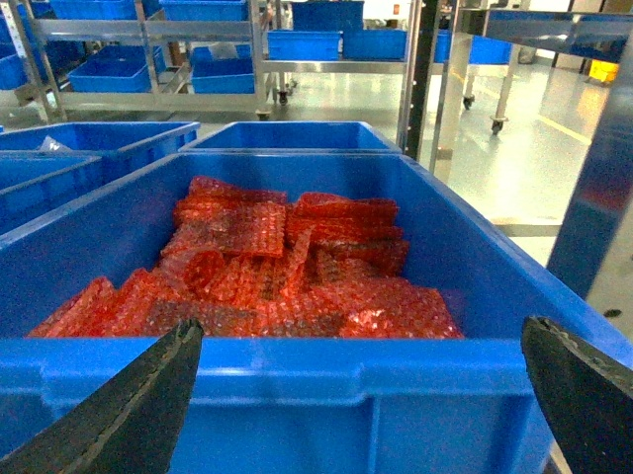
Q1. Is point (454, 99) nearer to the camera than point (52, 410), or the other way round? Reply in plain English.
A1. point (52, 410)

Q2. please estimate depth for point (243, 440)
Give it in centimetres. Reply in plain English.
A2. Maybe 18 centimetres.

Q3. From where the camera stands, is point (256, 214) or point (44, 218) closer? Reply in plain English.
A3. Point (44, 218) sits closer.

Q4. Of point (264, 189) and point (447, 291), which has the smaller depth? Reply in plain English.
A4. Closer: point (447, 291)

